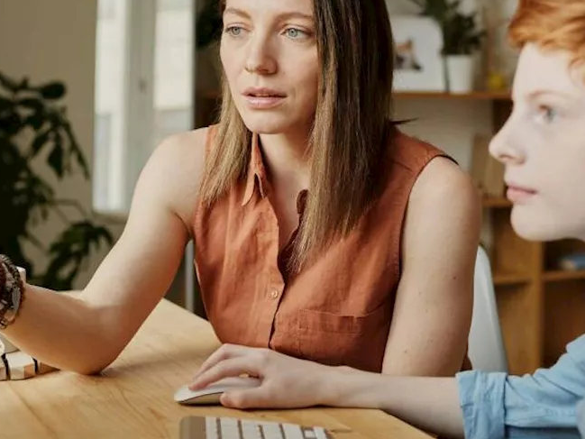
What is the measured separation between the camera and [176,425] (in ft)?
3.87

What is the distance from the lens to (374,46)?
157cm

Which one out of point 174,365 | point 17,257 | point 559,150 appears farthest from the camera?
point 17,257

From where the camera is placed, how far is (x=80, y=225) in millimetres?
3382

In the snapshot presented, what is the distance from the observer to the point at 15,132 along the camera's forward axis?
130 inches

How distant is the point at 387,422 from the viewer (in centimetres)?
121

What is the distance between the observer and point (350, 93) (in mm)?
1519

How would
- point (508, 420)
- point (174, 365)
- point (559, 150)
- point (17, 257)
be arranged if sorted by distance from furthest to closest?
point (17, 257)
point (174, 365)
point (508, 420)
point (559, 150)

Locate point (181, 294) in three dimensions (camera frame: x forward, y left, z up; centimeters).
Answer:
(361, 34, -23)

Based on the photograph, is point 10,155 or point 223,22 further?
point 10,155

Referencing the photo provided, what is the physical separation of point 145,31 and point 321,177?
6.87 feet

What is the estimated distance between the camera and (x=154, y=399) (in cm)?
129

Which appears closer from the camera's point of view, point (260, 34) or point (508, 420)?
point (508, 420)

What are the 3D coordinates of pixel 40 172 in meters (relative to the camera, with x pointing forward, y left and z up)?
(3.51, 0.76, 0.14)

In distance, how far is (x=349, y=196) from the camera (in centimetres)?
153

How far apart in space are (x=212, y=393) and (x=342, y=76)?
471mm

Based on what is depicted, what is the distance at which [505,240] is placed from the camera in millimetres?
4291

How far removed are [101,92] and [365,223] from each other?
2115 mm

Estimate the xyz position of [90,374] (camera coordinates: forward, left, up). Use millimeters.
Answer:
(1410, 244, -188)

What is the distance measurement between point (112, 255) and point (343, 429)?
51 centimetres

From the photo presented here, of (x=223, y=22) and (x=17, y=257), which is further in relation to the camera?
(x=17, y=257)

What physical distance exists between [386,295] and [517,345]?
2.81 m

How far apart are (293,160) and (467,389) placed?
18.5 inches
